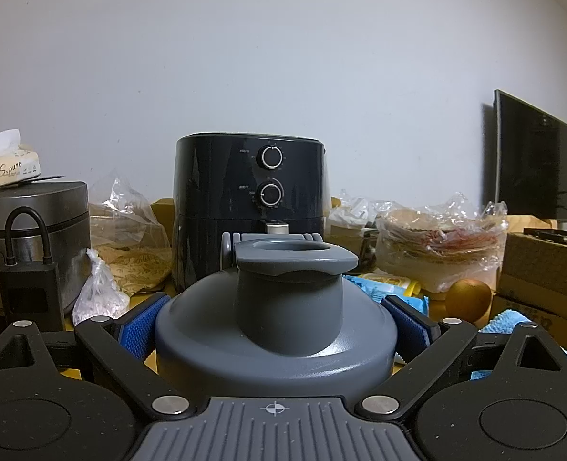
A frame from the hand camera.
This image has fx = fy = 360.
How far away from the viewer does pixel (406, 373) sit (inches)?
2.9 in
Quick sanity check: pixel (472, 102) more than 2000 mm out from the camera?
no
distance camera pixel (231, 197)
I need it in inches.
20.5 in
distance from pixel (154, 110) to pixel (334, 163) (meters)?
0.553 m
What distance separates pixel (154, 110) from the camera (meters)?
0.853 m
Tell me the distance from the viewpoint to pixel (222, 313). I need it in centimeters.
10.3 cm
